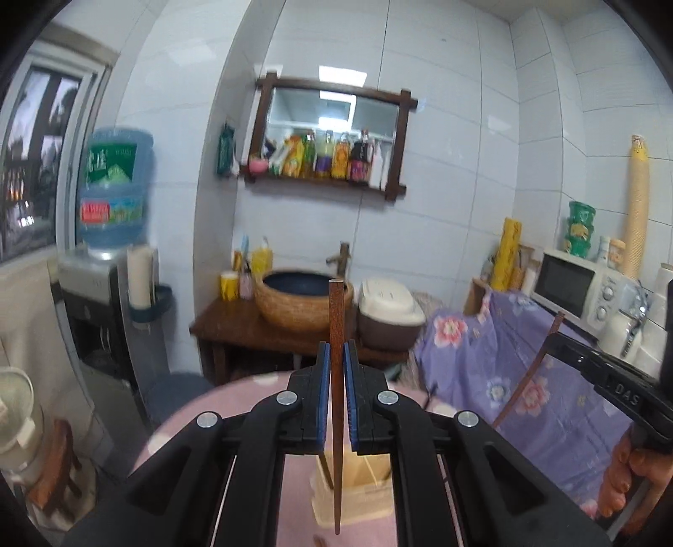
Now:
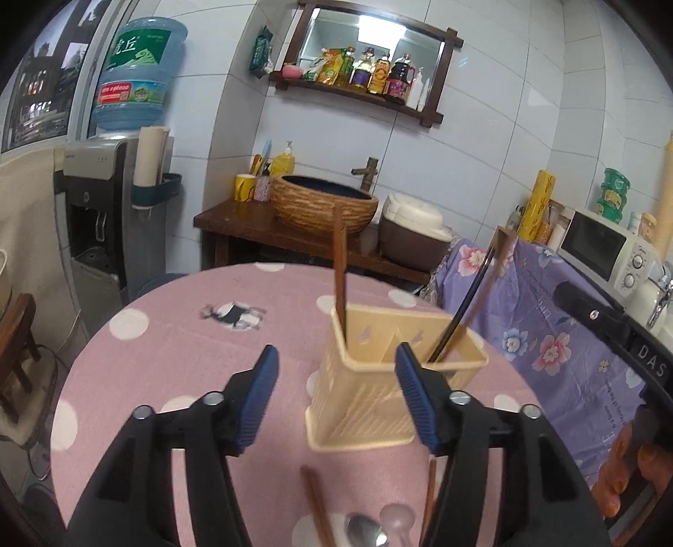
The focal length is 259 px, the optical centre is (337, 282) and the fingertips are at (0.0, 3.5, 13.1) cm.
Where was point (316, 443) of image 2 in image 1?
[322, 520]
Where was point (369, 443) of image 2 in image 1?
[360, 517]
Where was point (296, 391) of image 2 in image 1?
[302, 488]
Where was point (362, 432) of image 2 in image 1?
[355, 509]
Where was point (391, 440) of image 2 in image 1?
[376, 513]
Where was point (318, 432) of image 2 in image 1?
[322, 512]
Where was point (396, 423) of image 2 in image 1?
[378, 502]
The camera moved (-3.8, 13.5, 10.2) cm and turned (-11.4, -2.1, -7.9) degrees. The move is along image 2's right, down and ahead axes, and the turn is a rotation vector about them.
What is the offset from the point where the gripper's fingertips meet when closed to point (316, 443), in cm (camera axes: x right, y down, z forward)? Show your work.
Match in image 1: (322, 520)
Lens distortion: too large to triangulate
Depth: about 24.1 cm
Right of the camera: about -2.2 cm
Down from the camera: about 17.5 cm
Offset = (right, down, depth) - fingertips = (-2.2, 17.5, 24.1) - (0.0, 3.5, 13.1) = (-2.2, 14.0, 11.0) cm
Between the fingers? no
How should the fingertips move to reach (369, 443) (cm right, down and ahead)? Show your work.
Match in image 1: (360, 517)
Lens distortion: too large to triangulate
Depth: about 25.5 cm
Right of the camera: about 3.7 cm
Down from the camera: about 18.6 cm
Offset = (right, down, depth) - fingertips = (3.7, 18.6, 25.5) - (0.0, 3.5, 13.1) = (3.7, 15.1, 12.4) cm
Between the fingers? no
